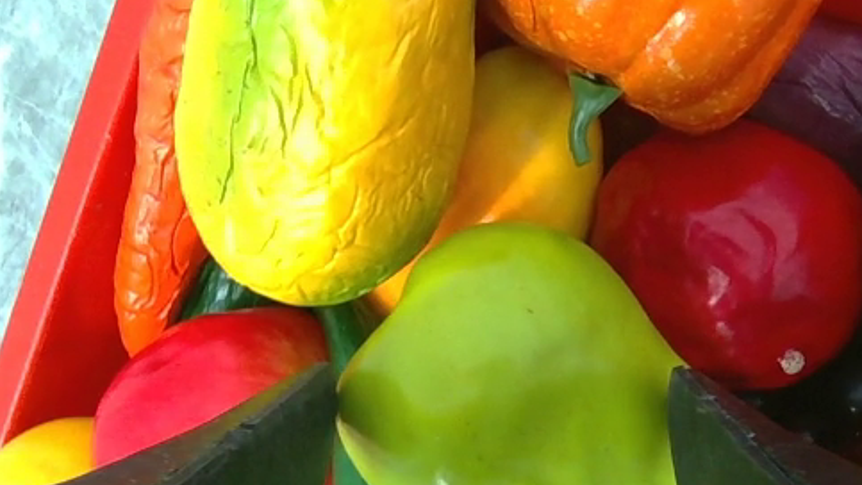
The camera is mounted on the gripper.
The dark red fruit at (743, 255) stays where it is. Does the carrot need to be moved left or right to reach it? right
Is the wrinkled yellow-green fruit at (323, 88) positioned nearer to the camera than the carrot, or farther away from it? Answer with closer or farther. closer
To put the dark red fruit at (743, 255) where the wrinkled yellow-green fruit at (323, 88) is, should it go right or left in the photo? left
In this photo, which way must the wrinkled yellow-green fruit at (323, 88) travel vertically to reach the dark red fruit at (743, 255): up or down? down
